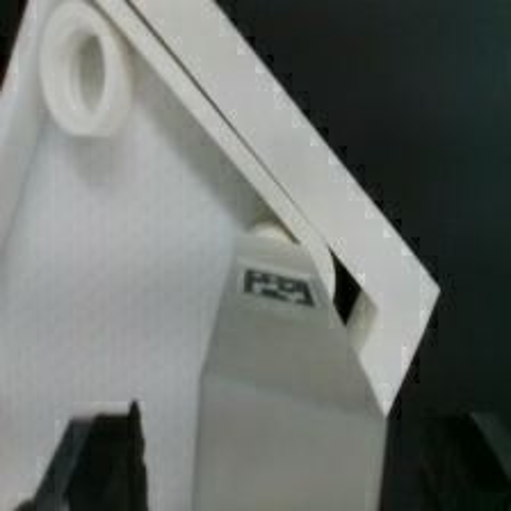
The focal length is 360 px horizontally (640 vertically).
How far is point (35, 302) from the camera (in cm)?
19.4
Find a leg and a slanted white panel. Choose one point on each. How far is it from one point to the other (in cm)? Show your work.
Leg: pixel (274, 400), depth ≈ 5.9 cm
Slanted white panel: pixel (92, 252), depth ≈ 19.1 cm
Offset in the image plane ≈ 9.2 cm
Depth offset = 19.1 - 5.9 = 13.2 cm
Total distance = sqrt(offset in the image plane^2 + depth offset^2) = sqrt(9.2^2 + 13.2^2) = 16.1 cm
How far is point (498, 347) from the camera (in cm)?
19.3
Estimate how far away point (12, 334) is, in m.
0.196
